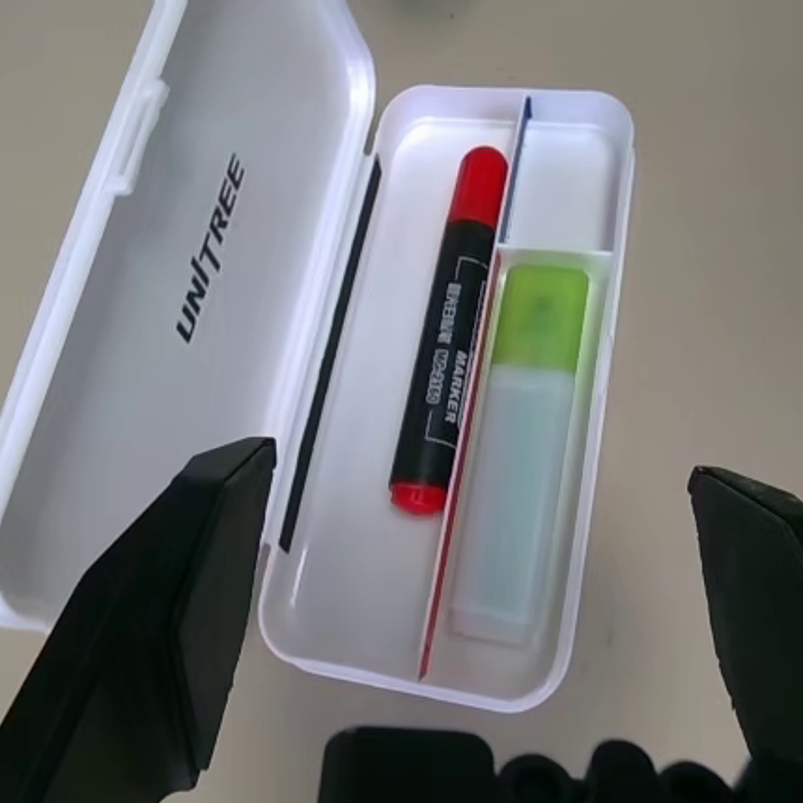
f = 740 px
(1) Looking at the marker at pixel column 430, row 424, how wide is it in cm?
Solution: 1.6 cm
